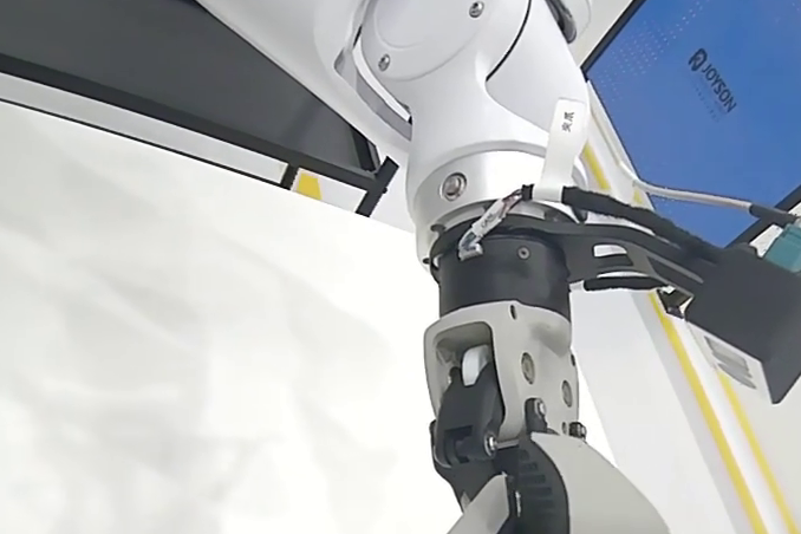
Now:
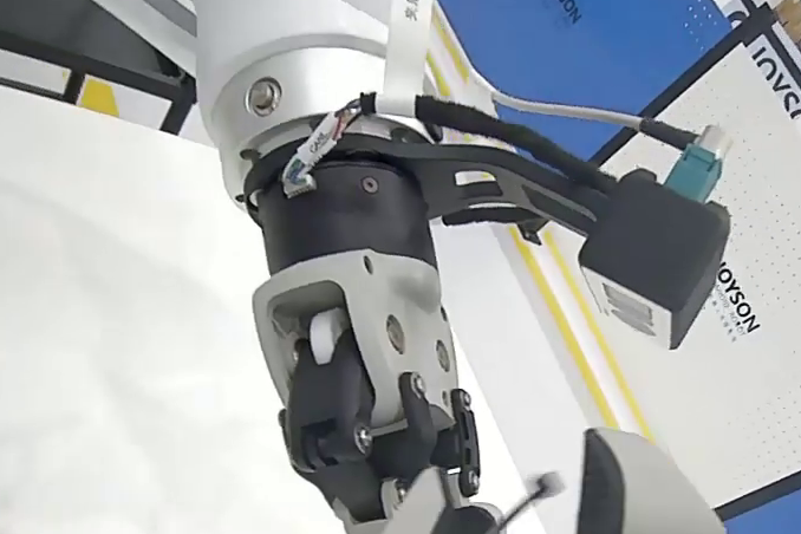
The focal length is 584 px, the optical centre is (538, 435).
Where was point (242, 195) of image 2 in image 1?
[428, 258]
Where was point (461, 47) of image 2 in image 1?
[618, 140]
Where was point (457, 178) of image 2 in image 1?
[596, 251]
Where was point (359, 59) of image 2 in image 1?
[525, 159]
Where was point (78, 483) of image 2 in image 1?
[272, 486]
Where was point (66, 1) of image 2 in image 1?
[297, 108]
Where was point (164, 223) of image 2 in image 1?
[359, 285]
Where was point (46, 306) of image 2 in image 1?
[266, 345]
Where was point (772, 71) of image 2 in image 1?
out of view
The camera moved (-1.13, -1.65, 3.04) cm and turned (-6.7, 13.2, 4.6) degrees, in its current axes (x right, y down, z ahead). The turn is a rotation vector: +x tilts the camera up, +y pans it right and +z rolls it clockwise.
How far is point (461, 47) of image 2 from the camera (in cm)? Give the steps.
Same point in image 1: (618, 140)
Lens distortion: too large to triangulate
Estimated depth ≈ 173.5 cm
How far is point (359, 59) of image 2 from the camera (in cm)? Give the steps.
Same point in image 1: (525, 159)
Lens distortion: too large to triangulate
Estimated depth ≈ 17.2 cm
